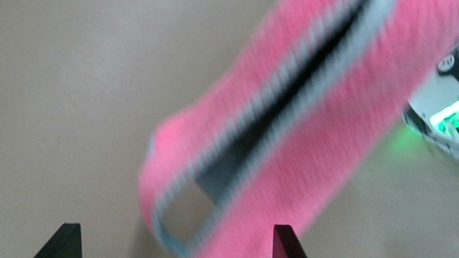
- Is it an upward or downward move in the gripper's image to point at the towel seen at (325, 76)?
- Up.
- State the lateral offset of the towel with respect to the gripper tips.
- Right 66 millimetres.
